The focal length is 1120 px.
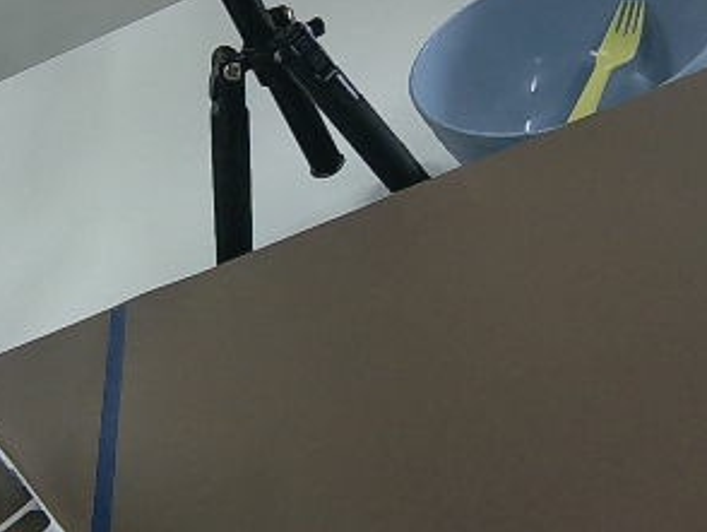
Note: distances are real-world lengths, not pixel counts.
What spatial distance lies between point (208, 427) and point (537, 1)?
39.0cm

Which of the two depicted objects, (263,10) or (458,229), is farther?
(263,10)

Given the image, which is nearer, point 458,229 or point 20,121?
point 458,229

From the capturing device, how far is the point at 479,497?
0.443 meters

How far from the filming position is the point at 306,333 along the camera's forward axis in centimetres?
55.3

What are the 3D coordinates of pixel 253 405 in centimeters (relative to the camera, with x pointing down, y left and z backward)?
(6.5, 4.7, -52.9)

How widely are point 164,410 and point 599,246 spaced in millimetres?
222

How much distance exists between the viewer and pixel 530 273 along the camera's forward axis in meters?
0.526

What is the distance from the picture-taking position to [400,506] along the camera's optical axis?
0.453 m

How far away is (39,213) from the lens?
3.225 feet

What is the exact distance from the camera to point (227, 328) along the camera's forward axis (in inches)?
22.83

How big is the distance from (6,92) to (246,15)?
0.701m

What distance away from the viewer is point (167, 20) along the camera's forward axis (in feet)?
3.963

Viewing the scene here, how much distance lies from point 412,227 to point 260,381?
115mm

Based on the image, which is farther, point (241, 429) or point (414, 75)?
point (414, 75)

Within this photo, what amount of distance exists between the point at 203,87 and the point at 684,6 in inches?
19.37

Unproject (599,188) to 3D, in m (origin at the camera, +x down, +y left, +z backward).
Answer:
(-0.038, -0.120, -0.551)

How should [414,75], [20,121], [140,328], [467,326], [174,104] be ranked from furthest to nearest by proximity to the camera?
1. [20,121]
2. [174,104]
3. [414,75]
4. [140,328]
5. [467,326]

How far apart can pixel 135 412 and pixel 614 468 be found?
24.1 centimetres

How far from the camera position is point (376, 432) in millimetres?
488

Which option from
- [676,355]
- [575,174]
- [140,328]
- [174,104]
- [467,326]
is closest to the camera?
[676,355]

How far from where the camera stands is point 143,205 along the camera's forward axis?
36.18 inches

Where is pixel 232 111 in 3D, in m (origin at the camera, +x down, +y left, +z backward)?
(-0.089, 0.070, -0.637)
